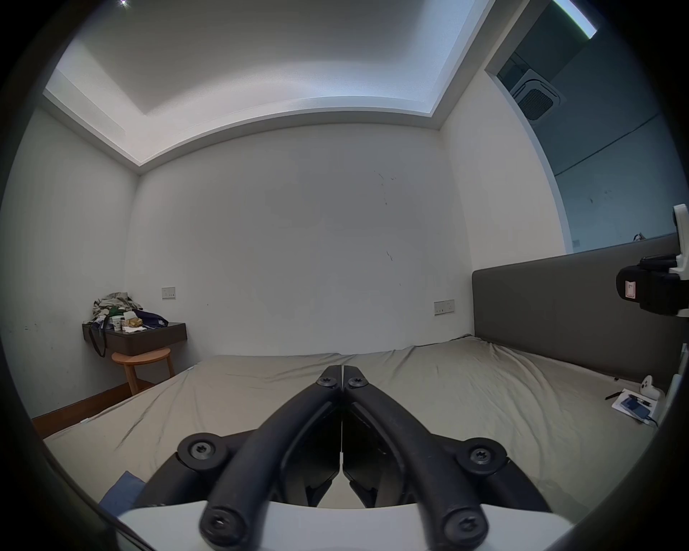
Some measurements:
Query: Work out how far the point at (507,187) is from the camera's viewpoint.
Result: 0.91m or so.
Query: between the point at (509,381) and the point at (289,243) which is further from camera
Result: I think the point at (289,243).
Query: The point at (292,336) further away than the point at (506,279)? Reply YES or NO.
Result: YES
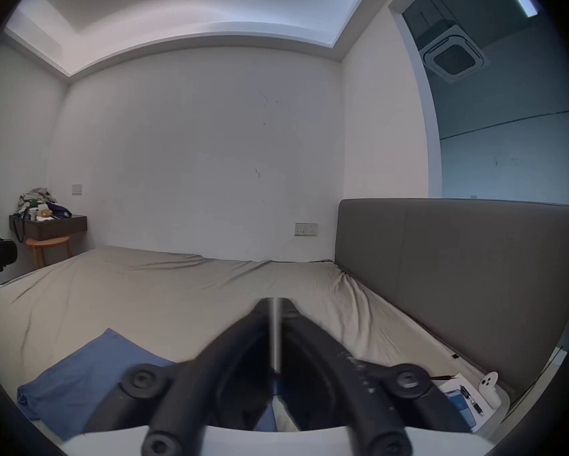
Query: Work out how far the point at (352,303) is from the camera's viewpoint.
Result: 0.82m or so.
Query: between the point at (330,288) and the point at (177,257) which is further from camera
Result: I think the point at (177,257).
Query: The point at (269,193) further away than the point at (371,219)? Reply YES or NO.
Result: YES
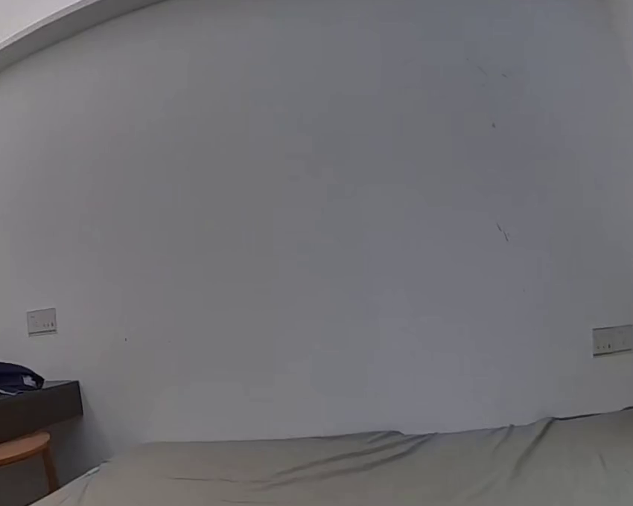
Query: Work out how far the point at (188,473) is from the camera's viewpoint.
Result: 1.04m or so.
Query: between the point at (187,487) and the point at (122,102) which is further from camera
Result: I think the point at (122,102).
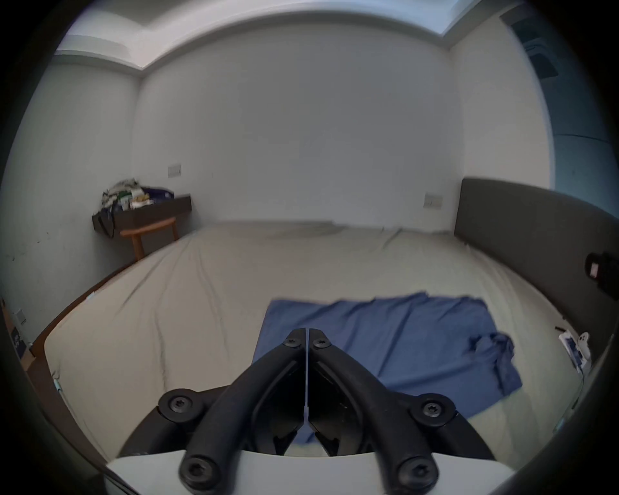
Query: Work out how far the point at (465,279) is from the camera's viewpoint.
Result: 0.58m or so.
Query: between the point at (375,108) and the point at (447,207) which is further from camera
Result: I think the point at (447,207).
